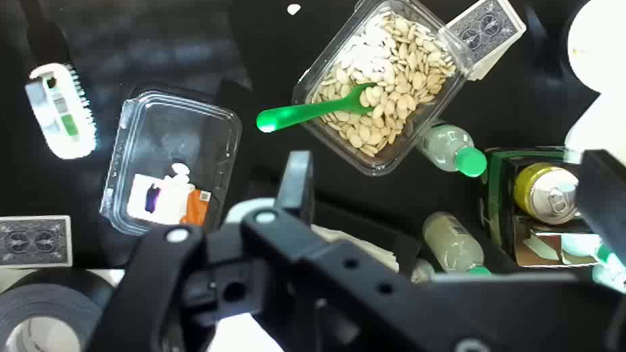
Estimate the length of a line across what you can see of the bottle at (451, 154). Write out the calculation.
Physical size ≈ 4.9 cm
Endpoints: (441, 169), (467, 134)
Apparent size = sqrt((467 - 441)^2 + (169 - 134)^2) = 44 px
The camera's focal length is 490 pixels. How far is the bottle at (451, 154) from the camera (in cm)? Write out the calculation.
Distance from the camera = focal length * physical size / apparent size = 490 * 4.9 / 44 = 54.6 cm
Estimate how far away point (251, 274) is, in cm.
11.3
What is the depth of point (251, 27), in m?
0.587
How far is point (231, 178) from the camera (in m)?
0.604
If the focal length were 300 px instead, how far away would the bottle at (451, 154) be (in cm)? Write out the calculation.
Distance from the camera = focal length * physical size / apparent size = 300 * 4.9 / 44 = 33.4 cm
